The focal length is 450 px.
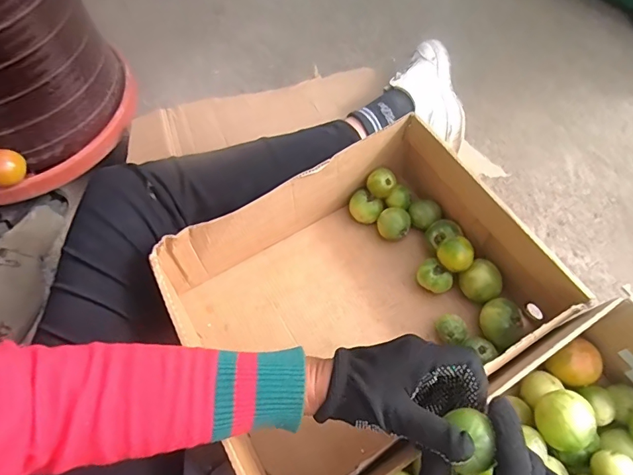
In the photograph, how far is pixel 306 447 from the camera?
448 millimetres

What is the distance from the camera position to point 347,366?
332mm

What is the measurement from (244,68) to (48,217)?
0.421m

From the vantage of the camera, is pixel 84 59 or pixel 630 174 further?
pixel 630 174

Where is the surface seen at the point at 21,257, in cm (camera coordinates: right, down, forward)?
(-39.6, 2.7, 61.6)

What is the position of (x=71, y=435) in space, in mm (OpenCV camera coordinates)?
(-157, 127, 293)

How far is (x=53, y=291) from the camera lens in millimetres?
447

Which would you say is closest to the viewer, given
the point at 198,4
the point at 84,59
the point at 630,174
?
the point at 84,59

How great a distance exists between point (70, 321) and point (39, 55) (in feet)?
1.128

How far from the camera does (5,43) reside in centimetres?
52.7

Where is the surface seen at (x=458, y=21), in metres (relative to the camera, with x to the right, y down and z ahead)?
(0.287, -0.435, 0.884)

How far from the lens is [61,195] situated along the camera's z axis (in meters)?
0.688

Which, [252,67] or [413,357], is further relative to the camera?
[252,67]

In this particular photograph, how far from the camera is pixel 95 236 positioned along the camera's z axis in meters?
0.452

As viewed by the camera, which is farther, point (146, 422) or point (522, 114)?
point (522, 114)

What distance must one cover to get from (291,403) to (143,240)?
229 mm

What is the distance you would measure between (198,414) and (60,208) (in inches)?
19.77

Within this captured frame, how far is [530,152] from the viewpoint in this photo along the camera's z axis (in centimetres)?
71.8

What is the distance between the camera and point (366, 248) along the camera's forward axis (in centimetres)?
55.0

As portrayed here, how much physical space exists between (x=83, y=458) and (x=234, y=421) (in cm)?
10.1

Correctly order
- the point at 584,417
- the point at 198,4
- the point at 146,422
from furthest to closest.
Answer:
1. the point at 198,4
2. the point at 584,417
3. the point at 146,422

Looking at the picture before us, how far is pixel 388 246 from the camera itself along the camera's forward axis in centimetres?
54.9

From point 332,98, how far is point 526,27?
458 mm
